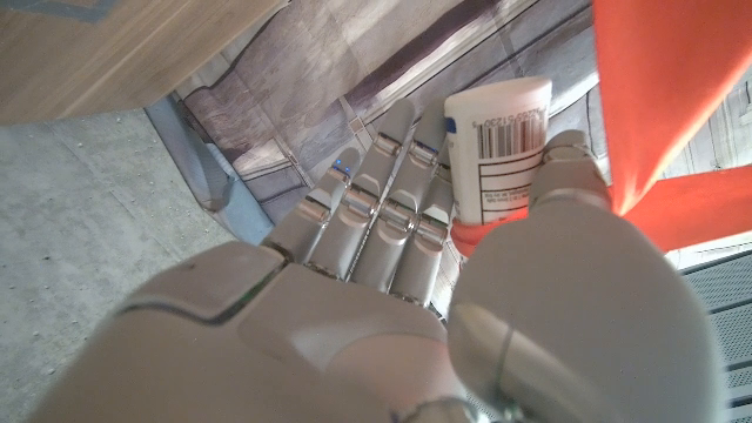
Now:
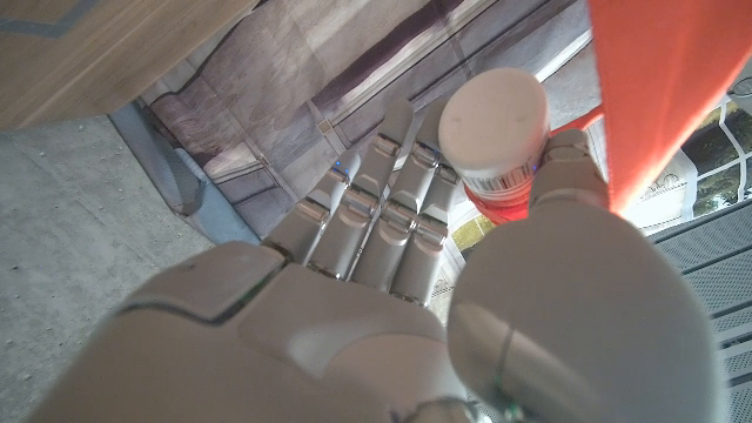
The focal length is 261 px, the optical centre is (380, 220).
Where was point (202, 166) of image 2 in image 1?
[231, 162]
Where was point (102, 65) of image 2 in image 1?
[139, 55]
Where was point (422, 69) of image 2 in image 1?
[465, 65]
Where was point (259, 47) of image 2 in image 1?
[293, 41]
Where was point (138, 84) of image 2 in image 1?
[173, 77]
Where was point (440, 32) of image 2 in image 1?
[487, 23]
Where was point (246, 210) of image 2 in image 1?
[272, 209]
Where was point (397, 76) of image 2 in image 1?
[437, 72]
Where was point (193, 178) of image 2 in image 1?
[222, 173]
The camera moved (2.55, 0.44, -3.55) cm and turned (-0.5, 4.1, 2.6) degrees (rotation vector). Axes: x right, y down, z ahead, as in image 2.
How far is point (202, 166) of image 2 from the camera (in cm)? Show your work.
In image 1: (231, 162)
Lens distortion: small
Corrected for the turn = (231, 162) rotated by (0.5, -4.1, -2.6) degrees = (202, 164)
Disparity in y = 164 − 166 = -2 px, too small to triangulate
Depth ≈ 58.9 cm
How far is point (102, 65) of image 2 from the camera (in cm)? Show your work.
In image 1: (139, 55)
Lens distortion: small, but non-square pixels can throw off triangulation
Depth ≈ 37.4 cm
